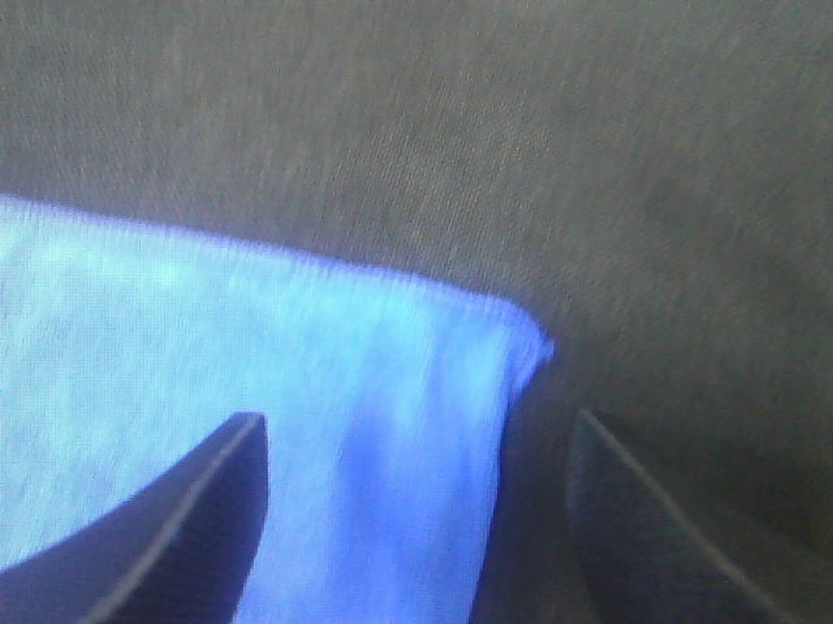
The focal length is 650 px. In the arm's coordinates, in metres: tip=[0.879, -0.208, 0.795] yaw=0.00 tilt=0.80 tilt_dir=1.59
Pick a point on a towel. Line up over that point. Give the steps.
Towel: at (146, 332)
Going straight down, the gripper lands at: (416, 485)
Gap right in the picture ≈ -0.069 m
Gap up in the picture ≈ 0.039 m
Picture right, in the arm's axes = (cos(yaw), sin(yaw)) = (cos(0.00), sin(0.00)) = (1.000, 0.000)
Picture up, in the arm's axes = (-sin(yaw), cos(yaw)) = (0.000, 1.000)
Move = gap right · picture right + gap up · picture up = -0.069 · (1.000, 0.000) + 0.039 · (0.000, 1.000) = (-0.069, 0.039) m
Goal = tip + move = (0.879, -0.208) + (-0.069, 0.039) = (0.810, -0.169) m
Length of the move = √((-0.069)² + 0.039²) = 0.079 m
Lined up before the move (within 0.02 m)? 0.079 ≥ 0.02, so no
